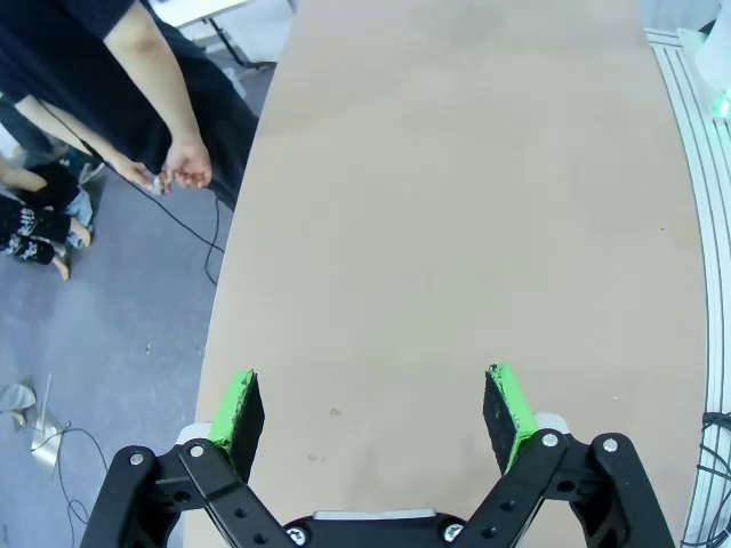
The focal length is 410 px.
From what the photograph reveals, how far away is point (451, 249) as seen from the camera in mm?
446

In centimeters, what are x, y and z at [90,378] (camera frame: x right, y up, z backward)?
(-136.4, -49.5, -170.2)

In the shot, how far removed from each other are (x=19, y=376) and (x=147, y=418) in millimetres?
1314

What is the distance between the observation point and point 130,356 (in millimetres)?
1650

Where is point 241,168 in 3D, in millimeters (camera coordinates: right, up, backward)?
(-285, 254, -903)

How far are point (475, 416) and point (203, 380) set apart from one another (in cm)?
33.5

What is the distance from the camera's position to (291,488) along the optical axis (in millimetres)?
425

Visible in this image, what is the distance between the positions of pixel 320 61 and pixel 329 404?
19.74 inches

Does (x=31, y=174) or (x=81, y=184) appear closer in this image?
(x=31, y=174)

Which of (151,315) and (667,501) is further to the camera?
(151,315)

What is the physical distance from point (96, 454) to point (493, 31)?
220.6cm

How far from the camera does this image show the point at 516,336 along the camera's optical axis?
0.401 m

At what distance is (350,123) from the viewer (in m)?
0.533

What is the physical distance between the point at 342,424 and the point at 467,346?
6.21 inches

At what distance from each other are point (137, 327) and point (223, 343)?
146.1 centimetres

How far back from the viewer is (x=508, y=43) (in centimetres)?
49.6

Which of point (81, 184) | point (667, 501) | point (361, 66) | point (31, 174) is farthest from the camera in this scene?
point (81, 184)

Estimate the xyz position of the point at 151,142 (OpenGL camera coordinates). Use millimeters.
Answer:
(-399, 255, -674)

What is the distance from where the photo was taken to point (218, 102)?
2.459 ft

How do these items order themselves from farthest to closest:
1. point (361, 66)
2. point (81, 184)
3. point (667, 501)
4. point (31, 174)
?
point (81, 184)
point (31, 174)
point (361, 66)
point (667, 501)

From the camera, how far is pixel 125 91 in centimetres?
57.8

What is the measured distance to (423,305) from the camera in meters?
0.438

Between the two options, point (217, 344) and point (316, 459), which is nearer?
point (316, 459)
